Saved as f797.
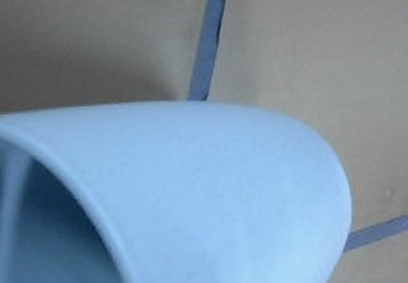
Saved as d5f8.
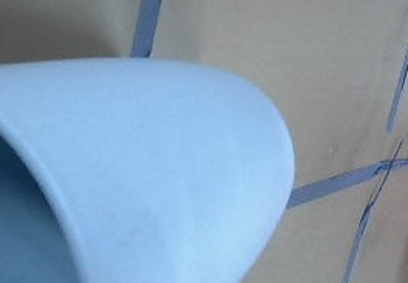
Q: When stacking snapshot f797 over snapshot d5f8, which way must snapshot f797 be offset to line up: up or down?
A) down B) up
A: B) up
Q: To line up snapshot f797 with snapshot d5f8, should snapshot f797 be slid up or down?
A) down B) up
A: B) up
